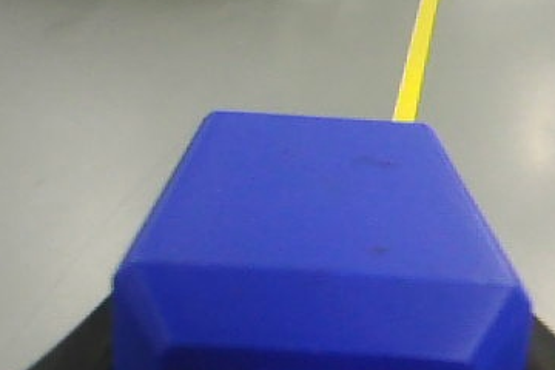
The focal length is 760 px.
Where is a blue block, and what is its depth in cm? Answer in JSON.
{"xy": [318, 289], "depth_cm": 8.4}
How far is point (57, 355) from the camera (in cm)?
9.8
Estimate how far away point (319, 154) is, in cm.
12.4
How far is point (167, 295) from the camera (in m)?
0.082
